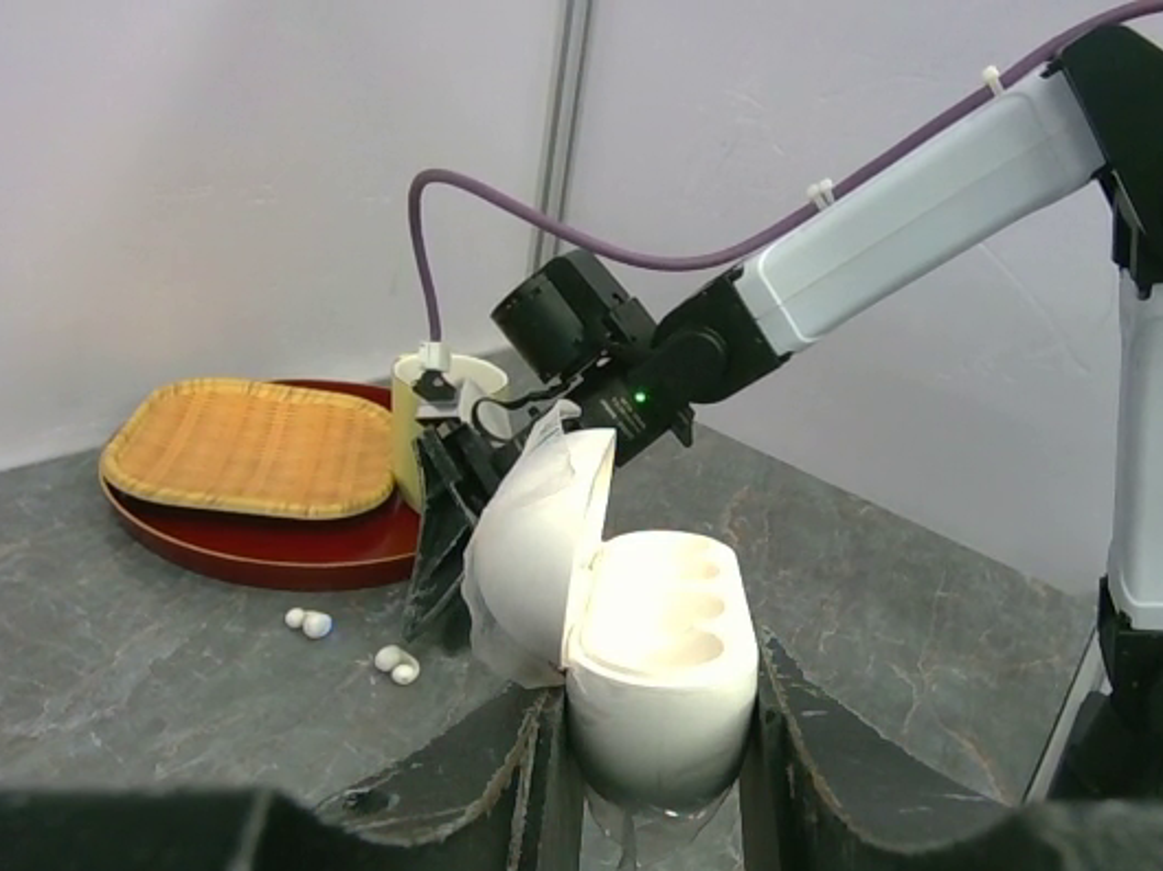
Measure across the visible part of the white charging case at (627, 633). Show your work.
Physical size ≈ 5.1 cm
Endpoints: (494, 501), (743, 749)
Apparent size = √((743 − 494)² + (749 − 501)²) = 351 px
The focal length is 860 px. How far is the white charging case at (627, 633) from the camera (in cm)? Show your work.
Distance = focal length × physical size / apparent size = 860 × 5.1 / 351 = 12.5 cm
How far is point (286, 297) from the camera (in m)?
0.795
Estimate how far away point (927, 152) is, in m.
0.410
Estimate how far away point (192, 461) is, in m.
0.637
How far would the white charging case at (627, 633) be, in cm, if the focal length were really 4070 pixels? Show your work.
Distance = focal length × physical size / apparent size = 4070 × 5.1 / 351 = 59.1 cm
